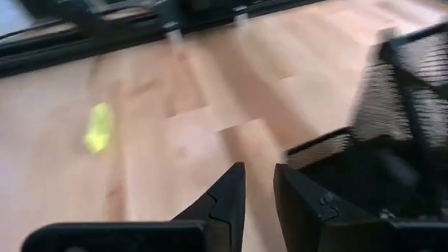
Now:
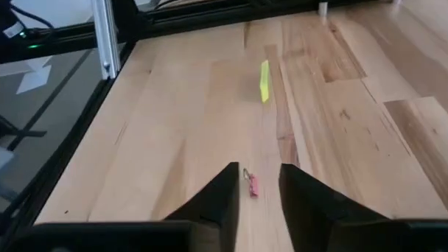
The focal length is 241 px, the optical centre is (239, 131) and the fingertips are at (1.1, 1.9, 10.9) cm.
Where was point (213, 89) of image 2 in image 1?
[45, 143]
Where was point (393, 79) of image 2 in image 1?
[230, 105]
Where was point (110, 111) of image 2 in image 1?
out of view
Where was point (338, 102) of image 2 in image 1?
[177, 139]
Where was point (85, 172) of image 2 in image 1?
out of view
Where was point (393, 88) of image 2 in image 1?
[229, 115]
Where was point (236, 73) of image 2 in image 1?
[74, 119]
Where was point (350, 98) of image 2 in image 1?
[189, 132]
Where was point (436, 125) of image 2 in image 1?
[258, 149]
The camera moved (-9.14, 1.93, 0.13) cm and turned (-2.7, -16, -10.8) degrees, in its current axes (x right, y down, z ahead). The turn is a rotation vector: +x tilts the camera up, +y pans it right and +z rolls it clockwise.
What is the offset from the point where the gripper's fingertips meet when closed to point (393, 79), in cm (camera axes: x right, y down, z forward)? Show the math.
Same point in image 1: (230, 105)
Lens distortion: small
Corrected for the turn = (230, 105) rotated by (2.7, 16, 10.8) degrees = (305, 98)
Parallax in x = 305 − 393 = -88 px
Pixels from centre = 305 − 239 = 66 px
Depth = (focal length × move right − pixels from centre × move ahead) ÷ parallax = (241 × (-9.14) − 66 × 0.13) ÷ (-88) = (-2202.74 − 8.58) ÷ (-88) = -2211.32 ÷ (-88) = 25.1 cm
Right of the camera ≈ 16.3 cm
Down from the camera ≈ -5.5 cm
Offset = (right, down, depth) − fingertips = (16.3, -5.5, 25.1) − (1.1, 1.9, 10.9) = (15.2, -7.4, 14.2) cm
Between the fingers? no
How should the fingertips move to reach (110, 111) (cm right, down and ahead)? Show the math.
Same point in image 1: out of view, so can't triangulate
Depth by eye ≈ 28.8 cm
Right of the camera = (x − centre x) × depth ÷ focal length = (110 − 239) × 28.8 ÷ 241 = -15.4 cm
Down from the camera = (y − centre y) × depth ÷ focal length = (111 − 131) × 28.8 ÷ 241 = -2.4 cm
Offset = (right, down, depth) − fingertips = (-15.4, -2.4, 28.8) − (1.1, 1.9, 10.9) = (-16.5, -4.3, 17.9) cm
Between the fingers? no
